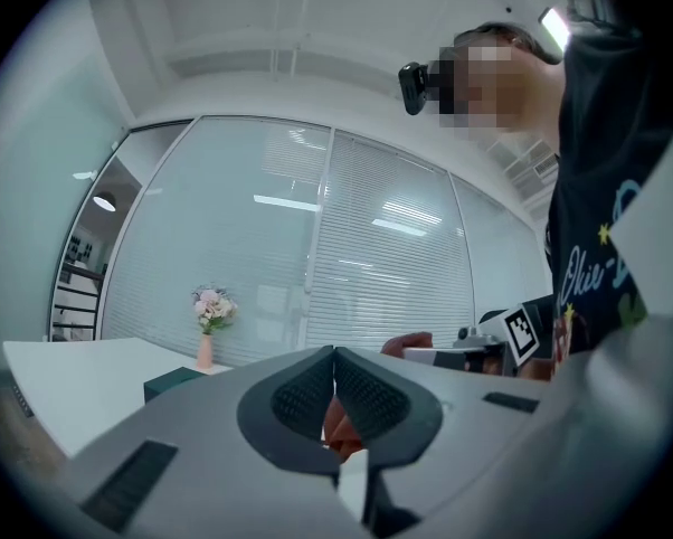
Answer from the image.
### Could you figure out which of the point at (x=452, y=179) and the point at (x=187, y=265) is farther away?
The point at (x=452, y=179).

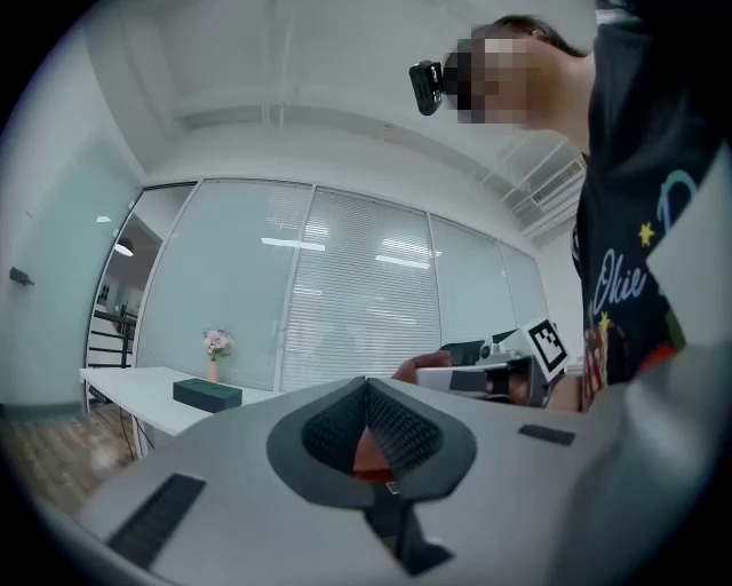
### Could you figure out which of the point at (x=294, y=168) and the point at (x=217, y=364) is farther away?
The point at (x=294, y=168).

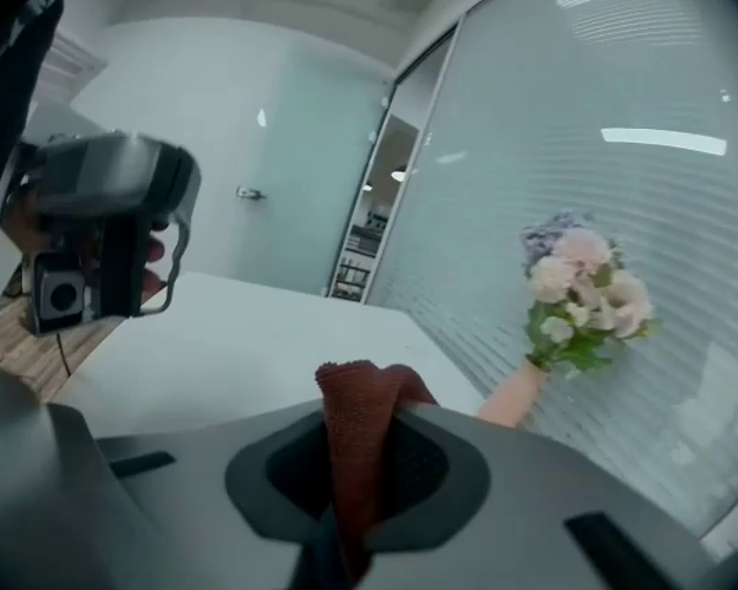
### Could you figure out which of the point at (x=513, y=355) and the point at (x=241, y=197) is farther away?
The point at (x=241, y=197).

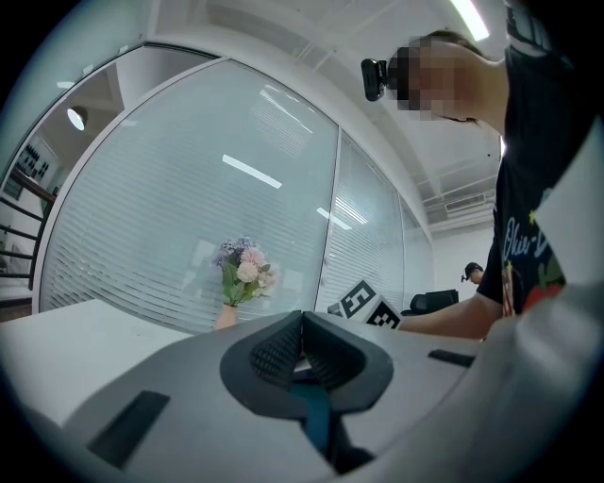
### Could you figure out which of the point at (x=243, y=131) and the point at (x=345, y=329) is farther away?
The point at (x=243, y=131).

